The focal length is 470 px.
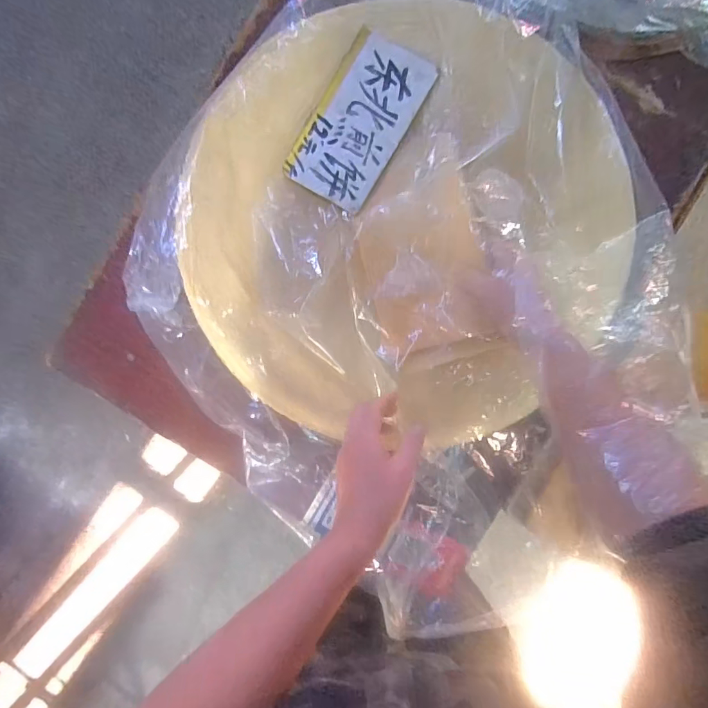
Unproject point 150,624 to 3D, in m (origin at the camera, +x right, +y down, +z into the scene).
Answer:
(-0.635, 0.846, 1.453)

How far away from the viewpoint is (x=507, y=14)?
523 mm

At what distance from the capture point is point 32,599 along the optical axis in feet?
4.853

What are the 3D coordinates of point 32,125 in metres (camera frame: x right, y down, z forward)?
(-1.080, -0.767, 1.563)

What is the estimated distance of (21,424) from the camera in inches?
58.62

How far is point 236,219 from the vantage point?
22.70 inches

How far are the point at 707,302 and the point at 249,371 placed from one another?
61.9cm

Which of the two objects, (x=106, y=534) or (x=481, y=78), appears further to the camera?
(x=106, y=534)

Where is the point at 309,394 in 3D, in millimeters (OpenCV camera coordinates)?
(-54, 50, 570)

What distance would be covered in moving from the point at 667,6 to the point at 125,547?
5.750ft

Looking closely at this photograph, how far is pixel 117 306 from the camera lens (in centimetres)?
65.8

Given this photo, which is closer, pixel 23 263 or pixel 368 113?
pixel 368 113

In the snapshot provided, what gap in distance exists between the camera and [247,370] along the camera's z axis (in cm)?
57.5

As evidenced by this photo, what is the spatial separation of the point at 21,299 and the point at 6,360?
210mm

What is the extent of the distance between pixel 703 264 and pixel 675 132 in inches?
7.16

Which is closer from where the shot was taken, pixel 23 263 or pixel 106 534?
pixel 106 534

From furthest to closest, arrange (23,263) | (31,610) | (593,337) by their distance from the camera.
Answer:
(23,263), (31,610), (593,337)

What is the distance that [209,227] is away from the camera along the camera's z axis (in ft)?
1.867

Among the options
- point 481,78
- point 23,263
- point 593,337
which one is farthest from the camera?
point 23,263

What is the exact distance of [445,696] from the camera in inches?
11.52

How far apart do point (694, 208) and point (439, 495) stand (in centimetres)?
53.1

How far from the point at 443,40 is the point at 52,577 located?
1.729 meters

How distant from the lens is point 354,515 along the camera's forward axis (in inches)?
17.06
